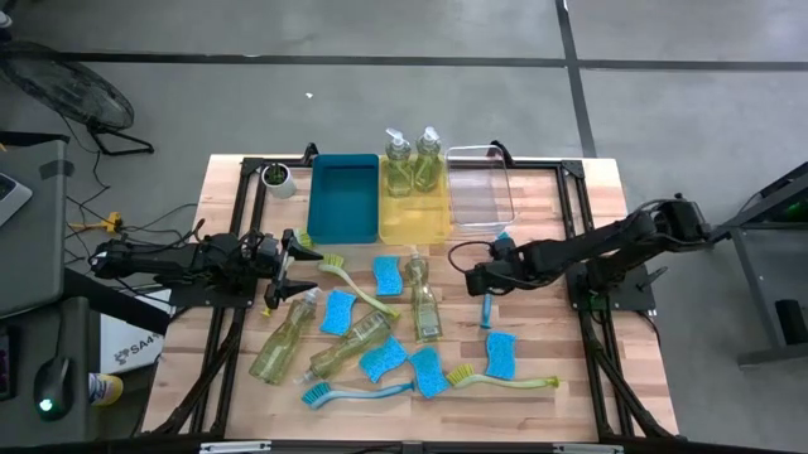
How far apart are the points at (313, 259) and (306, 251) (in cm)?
2.5
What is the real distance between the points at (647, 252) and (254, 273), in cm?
79.2
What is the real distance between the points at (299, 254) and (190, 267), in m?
0.23
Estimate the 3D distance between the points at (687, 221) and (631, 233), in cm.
9.5
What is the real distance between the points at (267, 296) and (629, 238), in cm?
68.0
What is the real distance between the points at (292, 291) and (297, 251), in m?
0.09
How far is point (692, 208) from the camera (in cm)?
68.2
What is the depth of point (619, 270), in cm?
85.1
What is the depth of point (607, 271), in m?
0.88
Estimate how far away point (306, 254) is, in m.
0.91
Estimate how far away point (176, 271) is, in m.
0.91
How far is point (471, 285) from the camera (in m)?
0.91
